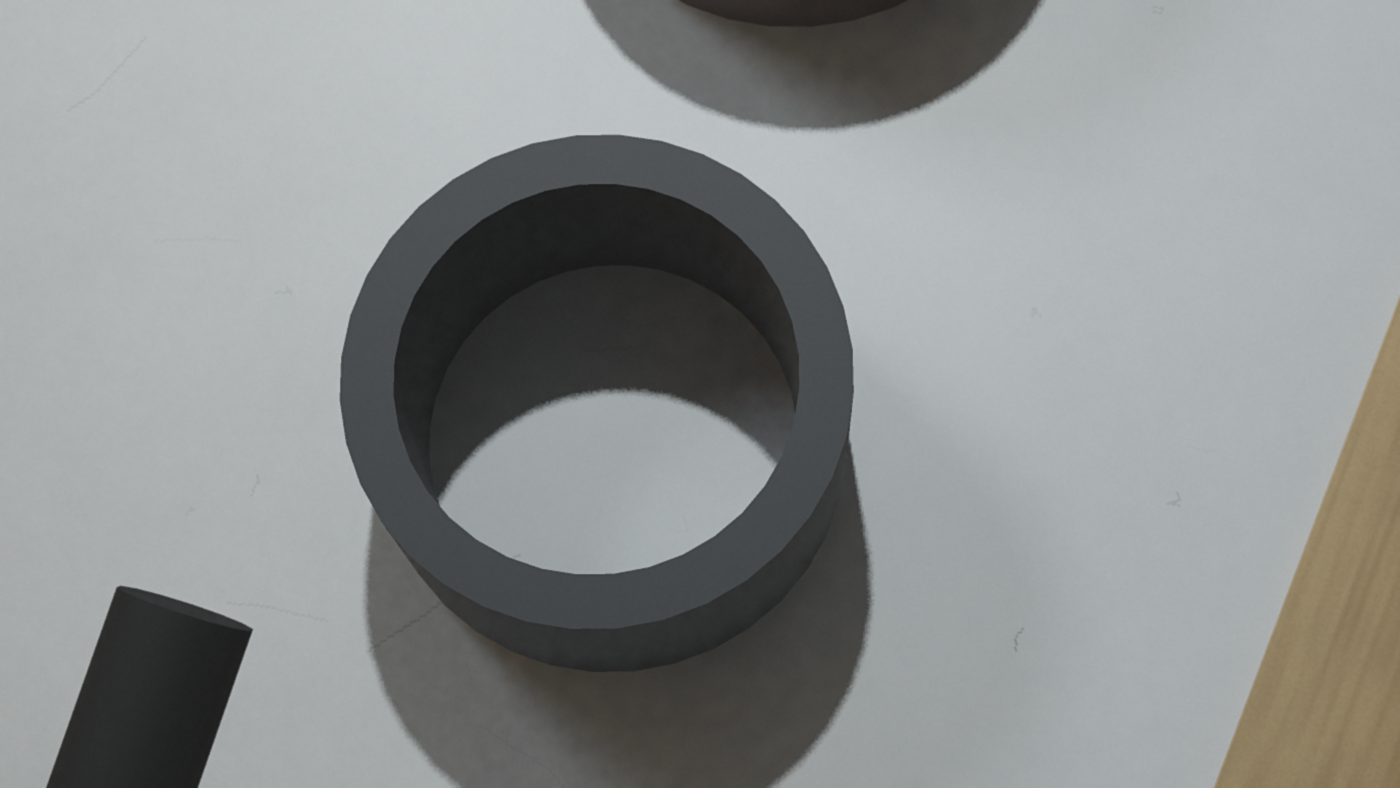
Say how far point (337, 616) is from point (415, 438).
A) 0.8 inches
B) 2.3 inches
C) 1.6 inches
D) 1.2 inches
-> C) 1.6 inches
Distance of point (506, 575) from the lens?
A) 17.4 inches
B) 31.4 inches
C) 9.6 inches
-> A) 17.4 inches
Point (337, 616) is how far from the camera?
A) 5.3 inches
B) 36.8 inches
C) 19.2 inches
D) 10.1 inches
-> C) 19.2 inches
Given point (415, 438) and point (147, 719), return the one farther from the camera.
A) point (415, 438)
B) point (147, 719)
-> A) point (415, 438)
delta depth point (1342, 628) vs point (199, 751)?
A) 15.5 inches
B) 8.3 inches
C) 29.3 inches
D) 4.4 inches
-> D) 4.4 inches
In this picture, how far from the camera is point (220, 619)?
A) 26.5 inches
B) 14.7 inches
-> B) 14.7 inches
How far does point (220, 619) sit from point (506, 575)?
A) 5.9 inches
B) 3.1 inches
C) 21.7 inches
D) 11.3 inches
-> B) 3.1 inches
